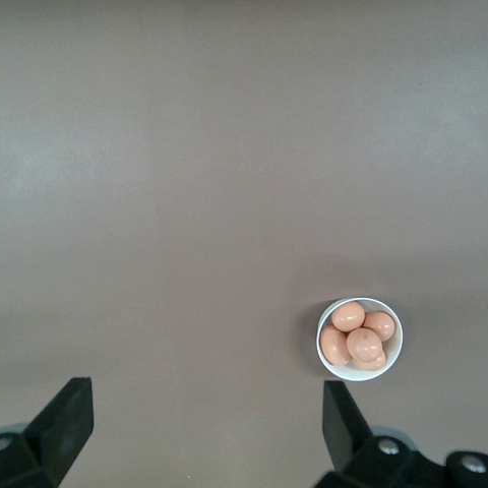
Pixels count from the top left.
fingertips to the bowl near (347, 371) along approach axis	0.360m
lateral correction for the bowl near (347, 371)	Right
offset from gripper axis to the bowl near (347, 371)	0.166m to the right, then 0.157m down
